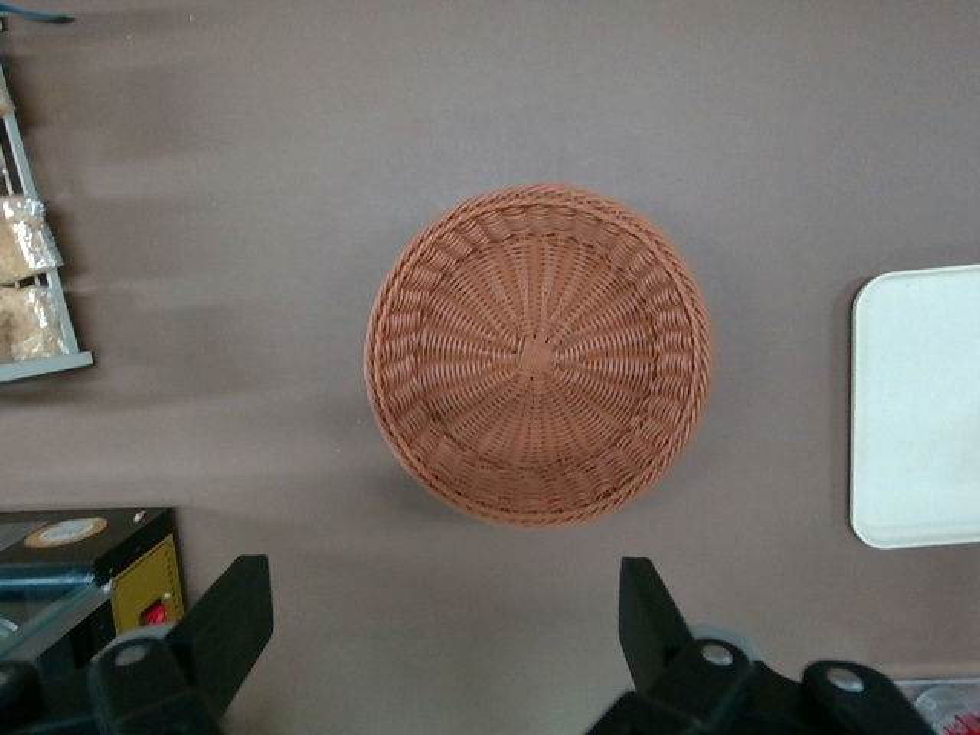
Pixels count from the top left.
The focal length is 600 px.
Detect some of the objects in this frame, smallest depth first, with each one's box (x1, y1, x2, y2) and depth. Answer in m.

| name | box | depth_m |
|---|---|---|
| black and yellow box | [0, 508, 184, 677] | 0.467 |
| clear plastic food packet | [0, 196, 61, 283] | 0.515 |
| clear plastic food packet | [0, 286, 69, 363] | 0.528 |
| round wicker basket | [364, 185, 710, 527] | 0.545 |
| white plastic tray | [851, 266, 980, 548] | 0.559 |

